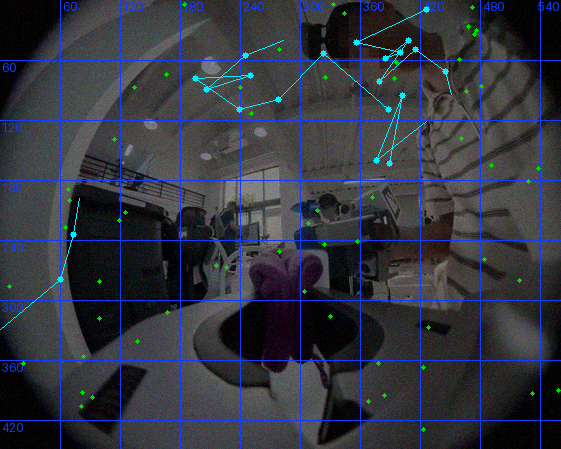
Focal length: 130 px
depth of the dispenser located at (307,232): 14cm.
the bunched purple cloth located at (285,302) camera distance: 8cm.
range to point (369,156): 260cm.
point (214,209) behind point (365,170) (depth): 333cm.
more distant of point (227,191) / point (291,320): Point (227,191).
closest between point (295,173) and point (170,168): Point (295,173).
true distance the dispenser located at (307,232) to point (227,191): 716cm.
